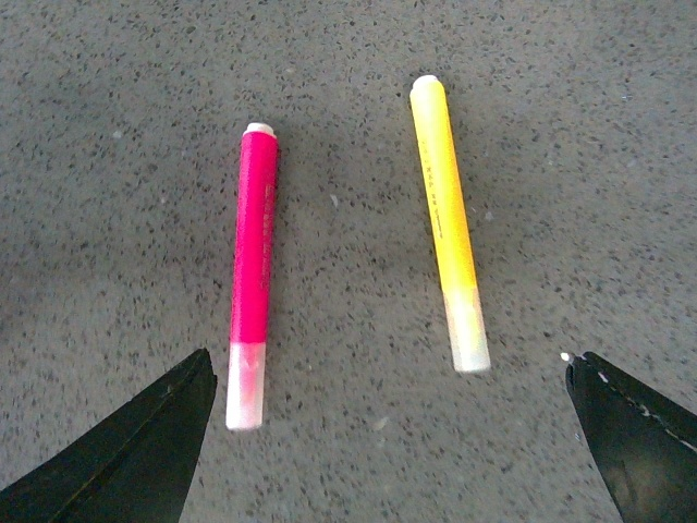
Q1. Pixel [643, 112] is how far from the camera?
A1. Approximately 19.8 centimetres.

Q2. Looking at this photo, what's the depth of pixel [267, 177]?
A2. Approximately 18.7 centimetres.

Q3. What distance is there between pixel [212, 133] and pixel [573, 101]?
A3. Approximately 16.8 centimetres.

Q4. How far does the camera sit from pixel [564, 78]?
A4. Approximately 20.1 centimetres.

